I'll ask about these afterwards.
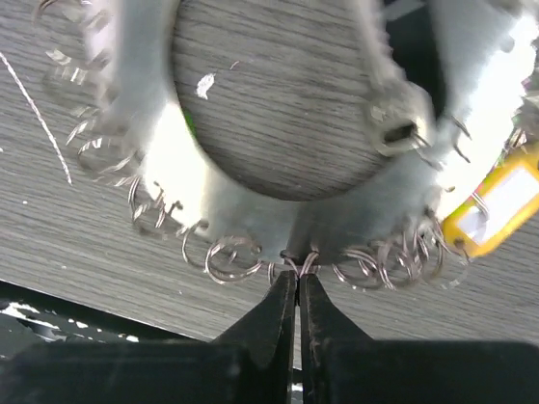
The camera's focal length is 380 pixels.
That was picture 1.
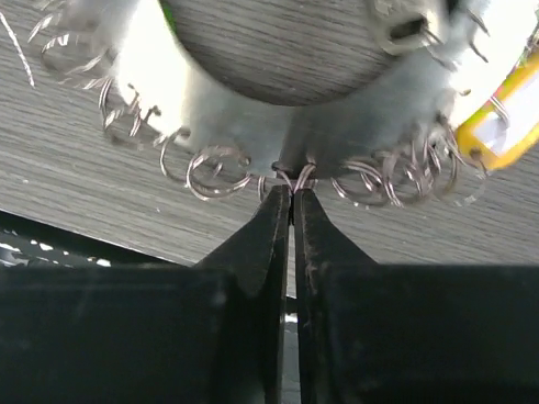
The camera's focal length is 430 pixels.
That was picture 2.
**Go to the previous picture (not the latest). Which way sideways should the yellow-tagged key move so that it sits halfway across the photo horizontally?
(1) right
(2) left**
2

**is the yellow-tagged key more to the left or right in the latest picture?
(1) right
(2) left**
1

